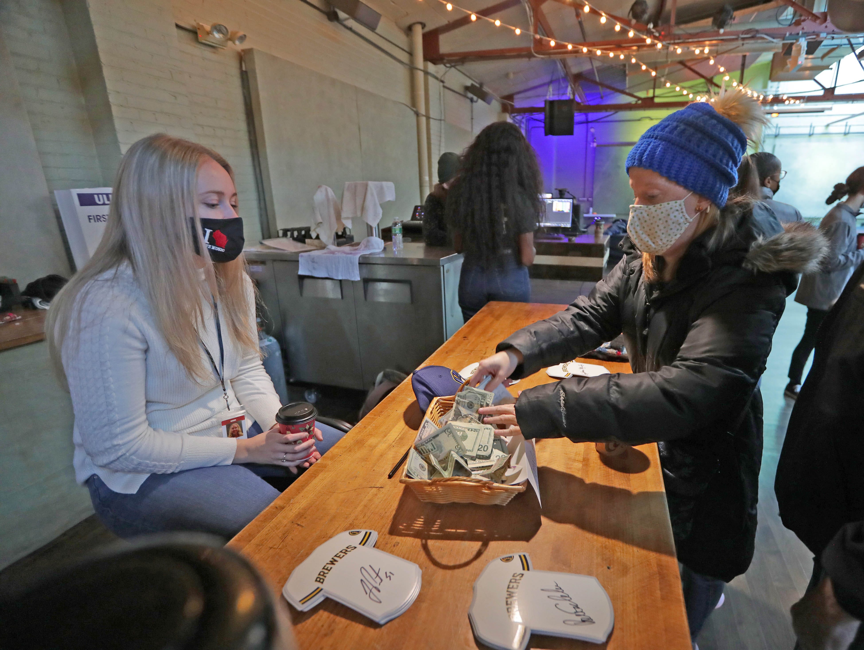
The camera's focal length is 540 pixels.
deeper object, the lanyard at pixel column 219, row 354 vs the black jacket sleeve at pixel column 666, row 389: The lanyard.
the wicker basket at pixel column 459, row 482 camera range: 838 mm.
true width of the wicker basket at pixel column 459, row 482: 203 mm.
